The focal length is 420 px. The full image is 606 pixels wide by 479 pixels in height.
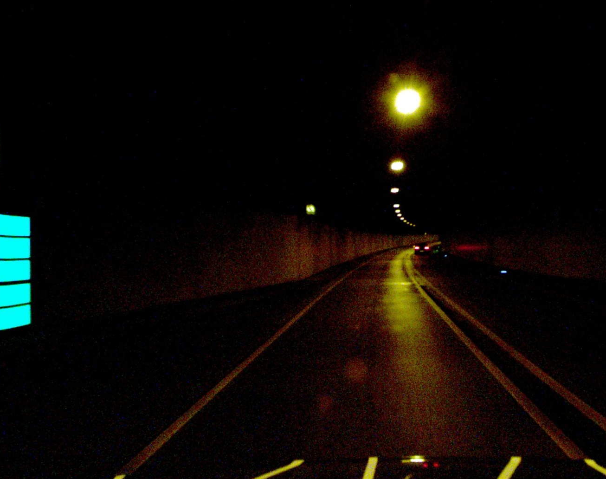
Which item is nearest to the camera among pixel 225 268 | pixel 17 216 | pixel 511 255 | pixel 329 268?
pixel 17 216

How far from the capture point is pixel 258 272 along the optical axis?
14315 millimetres

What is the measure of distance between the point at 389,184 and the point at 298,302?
13.6m

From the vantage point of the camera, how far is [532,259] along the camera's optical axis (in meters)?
16.4

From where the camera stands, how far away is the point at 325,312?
10.6 m

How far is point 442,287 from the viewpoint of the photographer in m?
14.0

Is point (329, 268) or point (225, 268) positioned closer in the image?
point (225, 268)

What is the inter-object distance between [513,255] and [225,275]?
1395cm

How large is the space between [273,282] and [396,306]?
19.0 ft

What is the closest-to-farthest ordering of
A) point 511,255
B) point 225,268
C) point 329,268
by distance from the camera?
point 225,268 → point 511,255 → point 329,268

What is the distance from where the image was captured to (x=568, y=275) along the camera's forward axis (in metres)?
13.7

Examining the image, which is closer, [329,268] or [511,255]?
[511,255]

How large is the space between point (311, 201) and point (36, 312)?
513 inches

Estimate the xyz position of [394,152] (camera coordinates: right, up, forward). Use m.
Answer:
(3.40, 3.10, 14.79)

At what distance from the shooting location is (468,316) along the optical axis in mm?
8464

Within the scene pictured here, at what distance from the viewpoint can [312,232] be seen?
64.4 ft

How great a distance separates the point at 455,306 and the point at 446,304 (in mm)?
366

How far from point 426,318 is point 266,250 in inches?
290

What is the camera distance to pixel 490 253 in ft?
78.8

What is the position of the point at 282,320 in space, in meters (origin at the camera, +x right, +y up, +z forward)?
(-0.36, -1.83, 9.84)

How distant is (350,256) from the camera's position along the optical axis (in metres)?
34.3

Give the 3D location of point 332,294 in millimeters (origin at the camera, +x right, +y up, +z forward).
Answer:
(1116, -1846, 14318)
